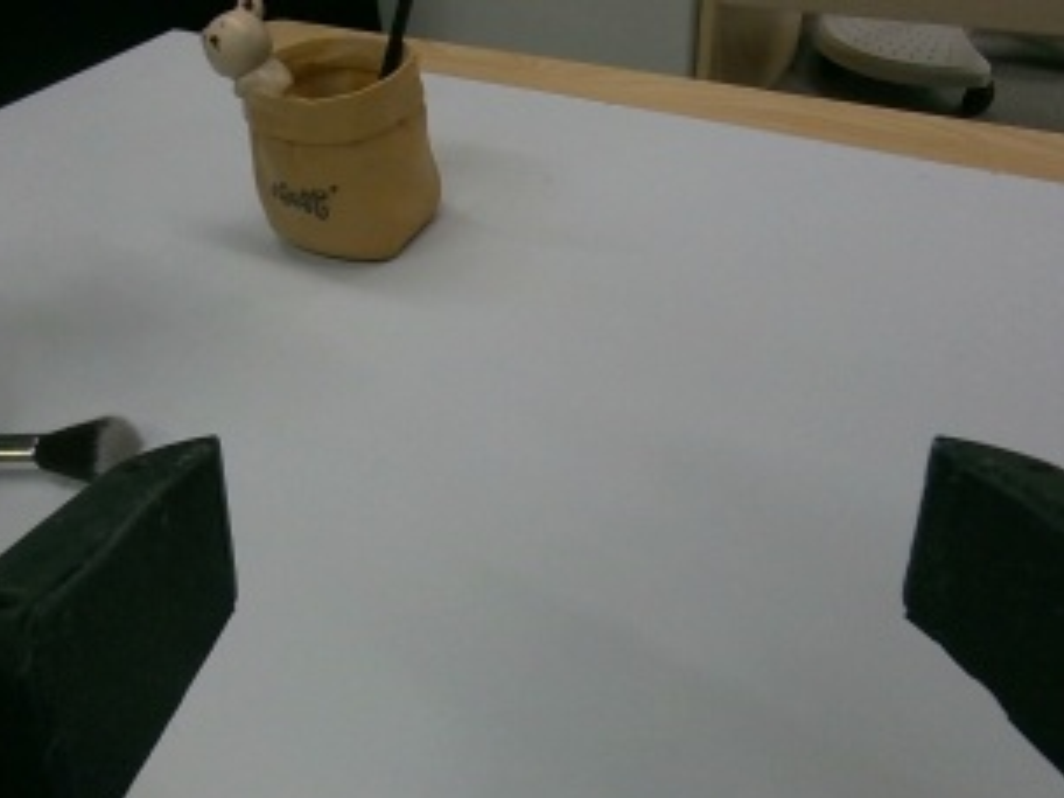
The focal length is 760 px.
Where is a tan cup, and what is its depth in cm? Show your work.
Location: (344, 155)
Edge pixels: (253, 162), (426, 138)
Apparent size = sqrt((426 - 253)^2 + (162 - 138)^2) = 175 px
Physical size: about 7.7 cm
Depth = focal length * physical size / apparent size = 760 * 7.7 / 175 = 33.4 cm
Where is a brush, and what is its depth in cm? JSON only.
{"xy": [82, 449], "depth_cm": 25.8}
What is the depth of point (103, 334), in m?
0.330
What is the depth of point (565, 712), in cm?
19.3
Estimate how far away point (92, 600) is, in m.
0.065
